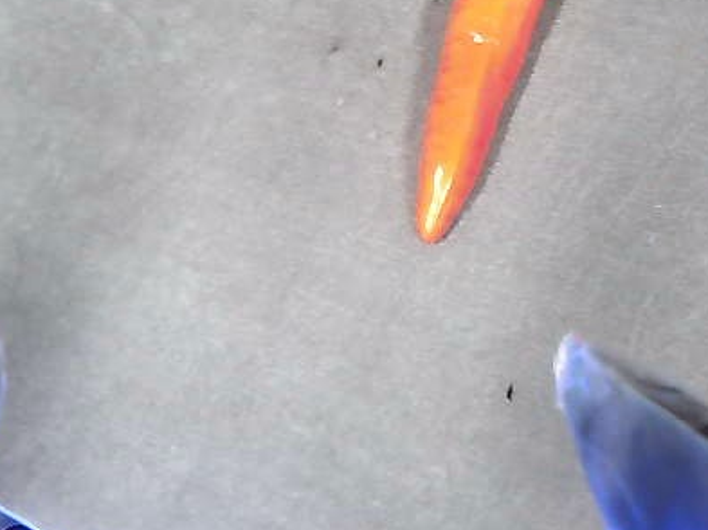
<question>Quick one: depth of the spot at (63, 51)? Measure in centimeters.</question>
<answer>41.0 cm</answer>
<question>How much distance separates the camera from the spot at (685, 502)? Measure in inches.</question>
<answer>4.0 in</answer>
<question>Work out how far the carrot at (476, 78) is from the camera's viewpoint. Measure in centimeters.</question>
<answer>35.2 cm</answer>
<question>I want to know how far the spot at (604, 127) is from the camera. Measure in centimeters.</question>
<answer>36.8 cm</answer>
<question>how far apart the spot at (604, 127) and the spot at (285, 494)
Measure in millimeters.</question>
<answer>210 mm</answer>
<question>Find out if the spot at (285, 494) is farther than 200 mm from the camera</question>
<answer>yes</answer>
